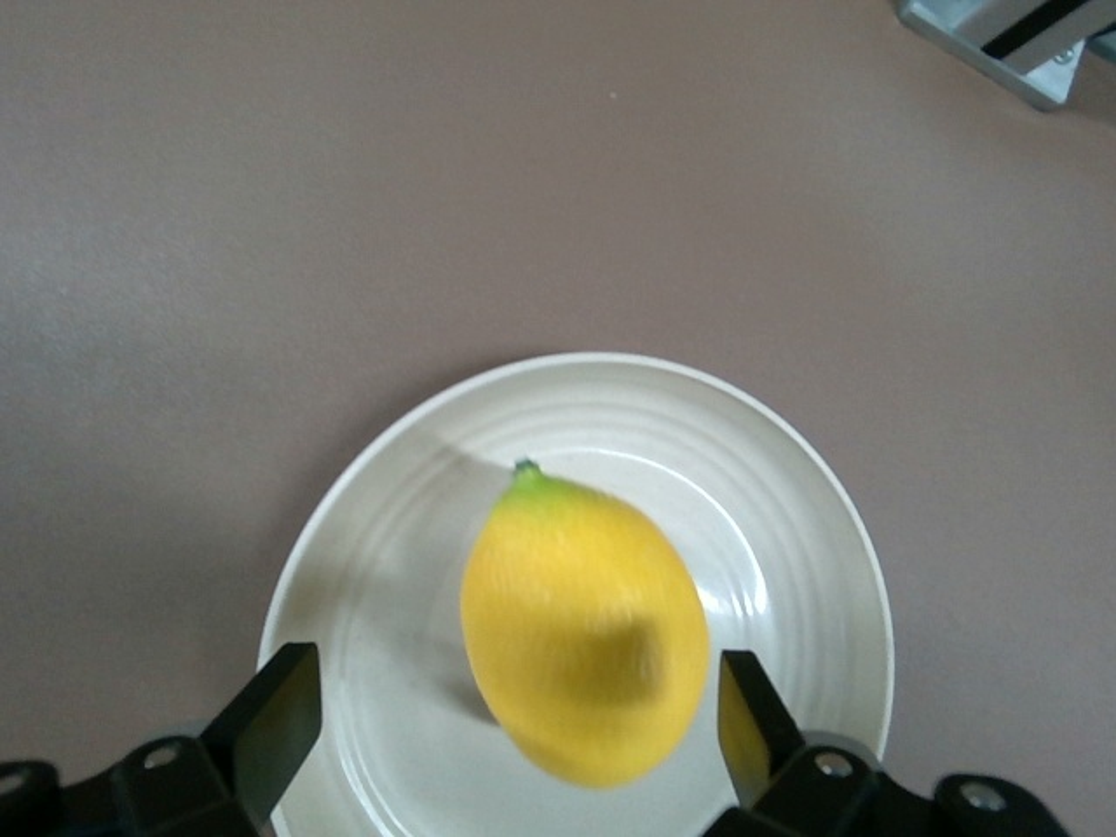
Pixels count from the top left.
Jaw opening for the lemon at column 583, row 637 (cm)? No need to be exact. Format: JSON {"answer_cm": 7}
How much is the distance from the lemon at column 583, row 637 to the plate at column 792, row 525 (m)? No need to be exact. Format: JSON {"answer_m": 0.10}
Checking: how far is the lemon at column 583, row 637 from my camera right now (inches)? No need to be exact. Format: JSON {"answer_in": 6}
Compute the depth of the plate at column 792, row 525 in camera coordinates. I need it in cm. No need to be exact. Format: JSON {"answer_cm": 23}
